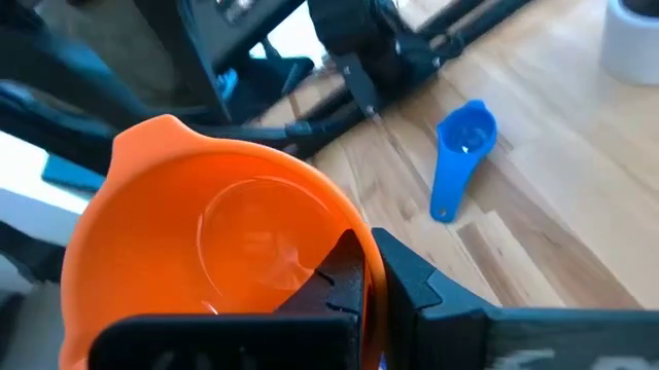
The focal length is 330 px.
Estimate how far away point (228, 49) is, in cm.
75.4
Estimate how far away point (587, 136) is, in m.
0.326
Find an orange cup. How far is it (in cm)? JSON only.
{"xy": [216, 219], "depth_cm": 12.1}
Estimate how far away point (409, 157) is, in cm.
42.8
